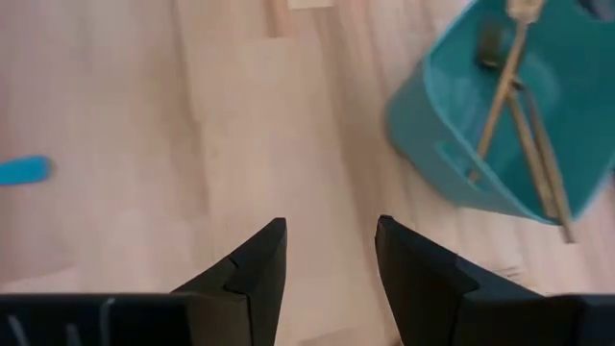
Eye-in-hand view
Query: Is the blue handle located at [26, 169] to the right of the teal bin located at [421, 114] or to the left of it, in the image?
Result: Left.
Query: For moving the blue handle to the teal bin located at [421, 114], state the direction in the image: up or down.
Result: Up.
